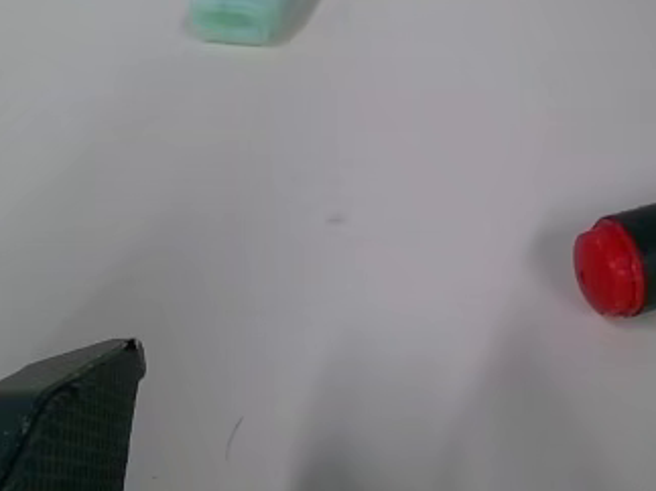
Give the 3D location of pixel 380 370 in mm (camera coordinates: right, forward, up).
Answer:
(10, 143, -23)

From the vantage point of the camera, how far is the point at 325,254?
162 millimetres

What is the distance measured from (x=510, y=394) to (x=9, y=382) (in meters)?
0.088

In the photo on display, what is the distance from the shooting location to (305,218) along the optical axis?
0.554 feet

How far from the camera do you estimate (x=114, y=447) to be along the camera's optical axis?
0.288 feet

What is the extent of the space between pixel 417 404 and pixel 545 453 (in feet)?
0.075

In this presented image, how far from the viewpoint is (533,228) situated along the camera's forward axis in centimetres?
16.3

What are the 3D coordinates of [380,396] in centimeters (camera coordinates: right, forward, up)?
(0.9, 13.9, -2.7)

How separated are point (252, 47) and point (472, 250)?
0.291ft

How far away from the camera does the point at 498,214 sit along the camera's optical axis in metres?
0.166

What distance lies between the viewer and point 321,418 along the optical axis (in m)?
0.136

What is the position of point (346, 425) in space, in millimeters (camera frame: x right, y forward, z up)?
(3, 136, -31)

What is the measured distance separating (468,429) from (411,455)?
0.036ft

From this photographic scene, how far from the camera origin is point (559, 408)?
13.6 cm

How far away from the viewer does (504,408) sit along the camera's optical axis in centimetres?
13.6

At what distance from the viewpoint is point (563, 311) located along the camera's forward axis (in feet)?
0.491
